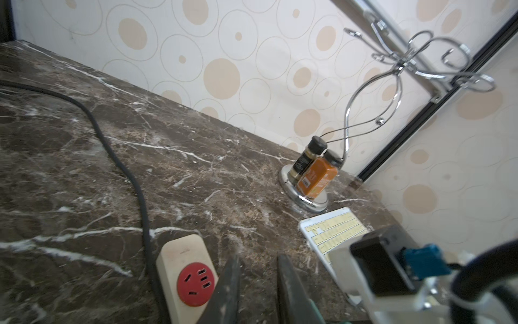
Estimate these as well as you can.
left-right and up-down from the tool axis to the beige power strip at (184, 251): 7.8 centimetres to the left; 8.1 centimetres down
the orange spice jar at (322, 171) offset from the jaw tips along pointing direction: 27.3 centimetres
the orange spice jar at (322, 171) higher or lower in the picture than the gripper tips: higher
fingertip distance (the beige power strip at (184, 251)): 13.3 centimetres
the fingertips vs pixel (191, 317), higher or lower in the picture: higher
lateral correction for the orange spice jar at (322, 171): right
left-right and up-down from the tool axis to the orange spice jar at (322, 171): 14.1 centimetres to the right; 10.4 centimetres down
